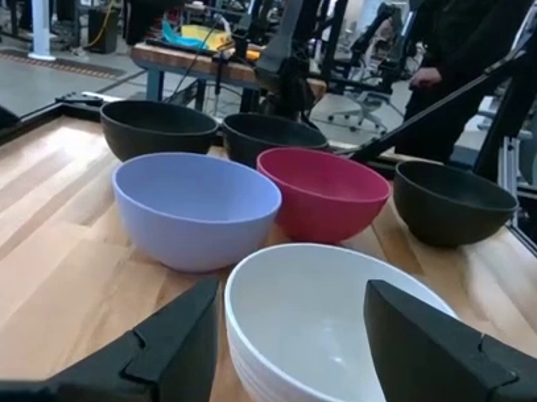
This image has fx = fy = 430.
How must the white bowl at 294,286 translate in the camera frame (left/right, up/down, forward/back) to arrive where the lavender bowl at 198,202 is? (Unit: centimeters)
Left: 9.2 cm / up: 7.1 cm / forward: 13.0 cm.
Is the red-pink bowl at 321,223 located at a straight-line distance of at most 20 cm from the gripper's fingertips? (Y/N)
N.
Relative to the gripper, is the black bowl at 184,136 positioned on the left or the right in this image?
Left.
